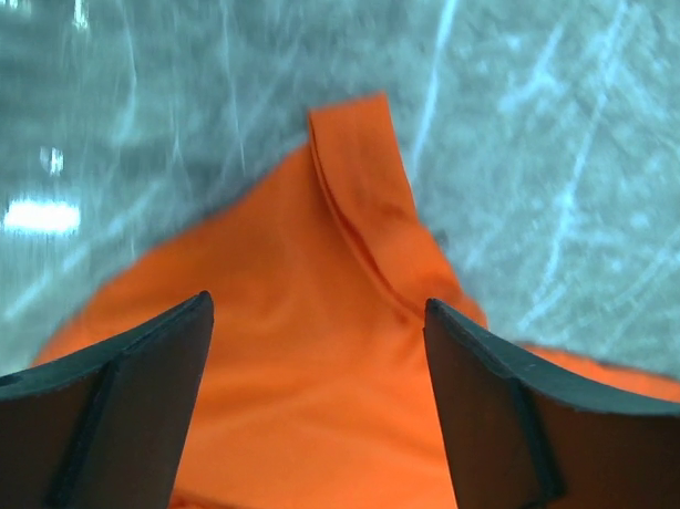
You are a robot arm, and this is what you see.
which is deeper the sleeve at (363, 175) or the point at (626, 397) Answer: The sleeve at (363, 175).
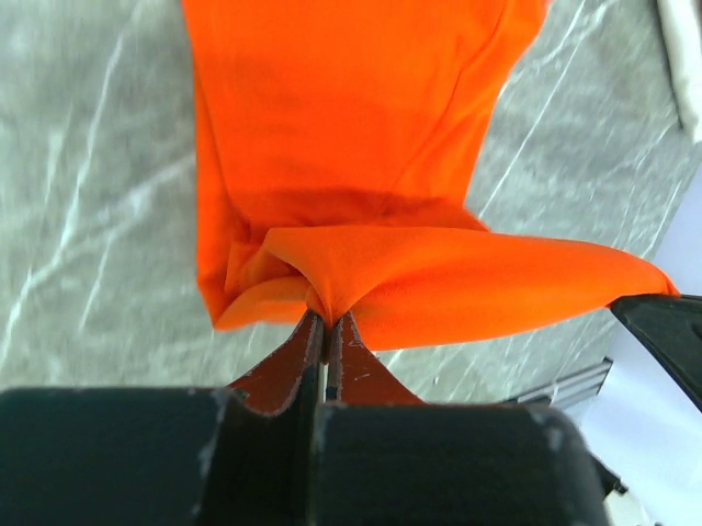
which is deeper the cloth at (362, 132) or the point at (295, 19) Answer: The cloth at (362, 132).
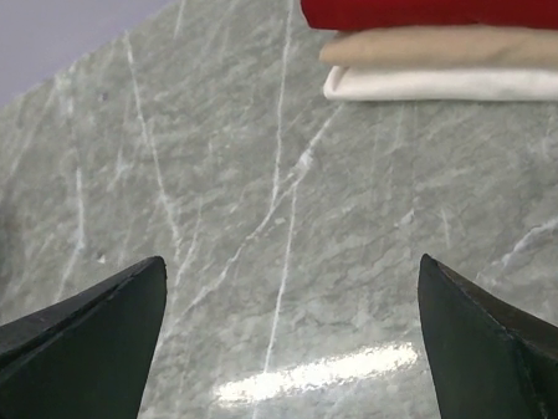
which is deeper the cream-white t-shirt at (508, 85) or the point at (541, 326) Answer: The cream-white t-shirt at (508, 85).
